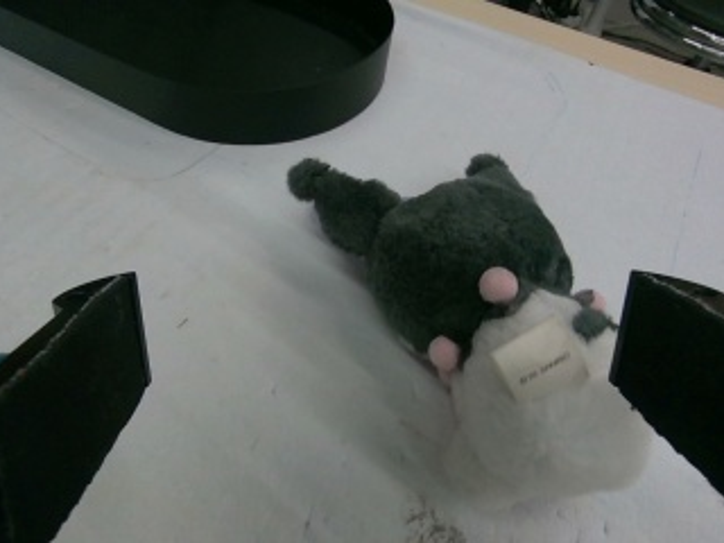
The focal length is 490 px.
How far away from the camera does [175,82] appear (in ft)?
0.700

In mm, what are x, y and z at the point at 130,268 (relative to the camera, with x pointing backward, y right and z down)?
(-185, -91, -1)

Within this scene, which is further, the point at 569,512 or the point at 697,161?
the point at 697,161

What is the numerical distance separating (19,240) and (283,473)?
0.466ft

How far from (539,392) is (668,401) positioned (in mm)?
32

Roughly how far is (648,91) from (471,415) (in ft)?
0.854

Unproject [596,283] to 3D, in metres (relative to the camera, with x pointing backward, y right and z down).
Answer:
(-0.206, 0.094, 0.005)

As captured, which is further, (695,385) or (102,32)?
(102,32)

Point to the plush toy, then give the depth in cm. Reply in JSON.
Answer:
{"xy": [464, 256], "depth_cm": 13.8}

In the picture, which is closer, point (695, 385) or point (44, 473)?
point (44, 473)

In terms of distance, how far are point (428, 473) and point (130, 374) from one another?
104 mm

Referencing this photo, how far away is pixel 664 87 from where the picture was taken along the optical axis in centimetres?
30.4

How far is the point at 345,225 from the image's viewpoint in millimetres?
164

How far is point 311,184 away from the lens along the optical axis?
171 millimetres

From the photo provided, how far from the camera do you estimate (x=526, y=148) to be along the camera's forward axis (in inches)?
10.05

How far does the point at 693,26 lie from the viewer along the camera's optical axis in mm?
814

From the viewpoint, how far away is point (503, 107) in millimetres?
275

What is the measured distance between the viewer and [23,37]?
9.77 inches
